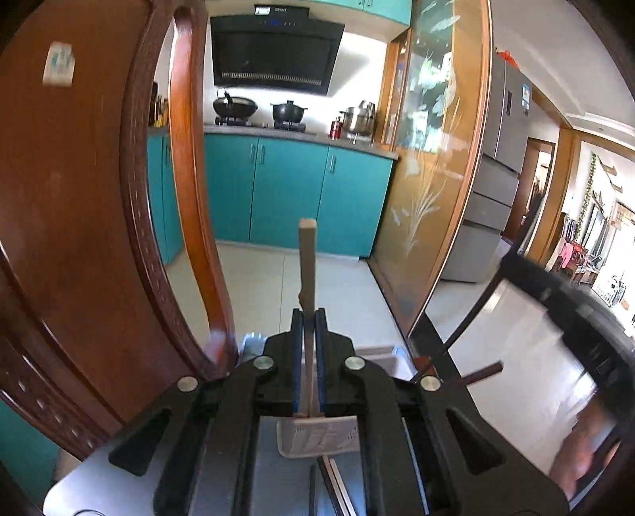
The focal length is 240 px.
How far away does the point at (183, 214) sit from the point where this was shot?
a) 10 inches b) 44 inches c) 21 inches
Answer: a
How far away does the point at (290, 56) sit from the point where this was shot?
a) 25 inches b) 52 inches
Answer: b
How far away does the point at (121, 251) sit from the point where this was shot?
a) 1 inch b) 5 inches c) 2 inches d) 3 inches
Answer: b
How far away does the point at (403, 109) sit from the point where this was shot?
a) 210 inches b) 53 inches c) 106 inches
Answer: b
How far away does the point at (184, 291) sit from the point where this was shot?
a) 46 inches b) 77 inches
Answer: a
